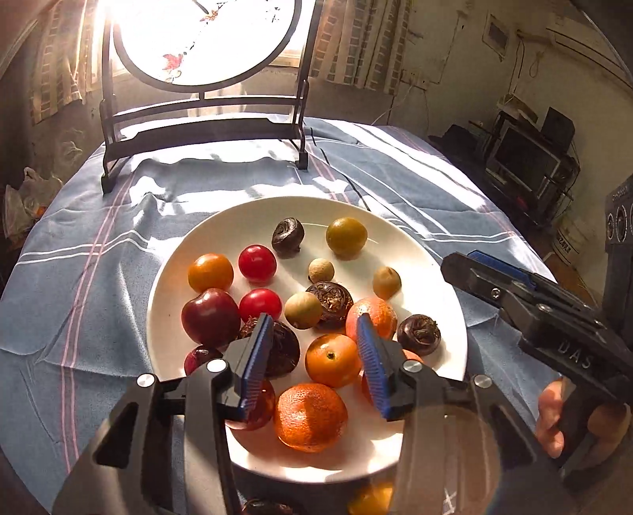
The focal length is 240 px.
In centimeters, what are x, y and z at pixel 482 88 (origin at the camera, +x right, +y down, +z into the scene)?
(105.0, -107.2, 95.6)

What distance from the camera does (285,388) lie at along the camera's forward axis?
0.15 meters

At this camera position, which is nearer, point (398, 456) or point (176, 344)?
point (398, 456)

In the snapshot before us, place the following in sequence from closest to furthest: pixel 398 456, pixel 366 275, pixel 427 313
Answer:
pixel 398 456
pixel 427 313
pixel 366 275

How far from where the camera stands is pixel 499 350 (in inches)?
7.76

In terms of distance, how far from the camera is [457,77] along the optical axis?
0.93 metres

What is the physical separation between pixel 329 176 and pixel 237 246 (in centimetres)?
22.0

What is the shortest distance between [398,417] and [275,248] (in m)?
0.18

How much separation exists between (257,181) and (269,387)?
29.0 cm

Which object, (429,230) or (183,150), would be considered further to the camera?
(183,150)

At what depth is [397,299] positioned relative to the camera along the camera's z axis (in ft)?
0.72

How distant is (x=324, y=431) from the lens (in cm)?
10.6

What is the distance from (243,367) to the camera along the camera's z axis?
7.8 centimetres

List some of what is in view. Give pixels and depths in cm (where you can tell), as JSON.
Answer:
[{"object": "dark red plum", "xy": [210, 317], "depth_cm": 14.2}, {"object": "blue striped cloth", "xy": [99, 277]}, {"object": "green-yellow round fruit", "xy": [346, 236], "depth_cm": 22.8}, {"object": "white plate", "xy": [429, 284], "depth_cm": 21.6}]

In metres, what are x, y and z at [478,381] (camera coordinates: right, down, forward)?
(0.057, 0.042, 0.063)

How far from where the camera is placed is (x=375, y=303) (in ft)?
0.54

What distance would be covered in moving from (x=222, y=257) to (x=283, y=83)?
102.7cm

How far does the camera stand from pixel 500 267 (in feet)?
0.45
